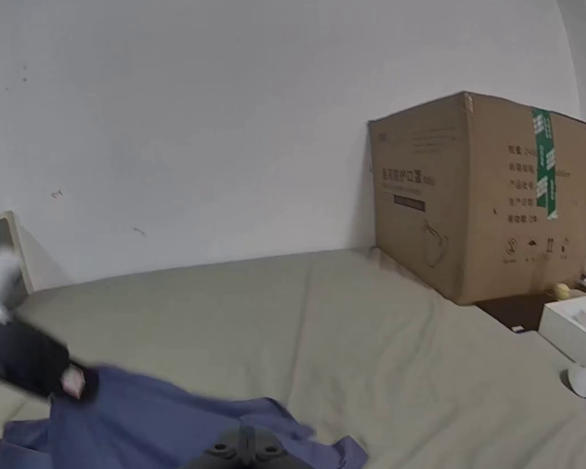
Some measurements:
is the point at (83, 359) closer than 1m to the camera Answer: yep
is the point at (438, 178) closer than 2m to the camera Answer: yep
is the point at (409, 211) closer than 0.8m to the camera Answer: nope
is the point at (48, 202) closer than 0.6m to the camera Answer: nope
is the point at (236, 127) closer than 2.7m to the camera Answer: yep
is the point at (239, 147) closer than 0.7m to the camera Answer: nope
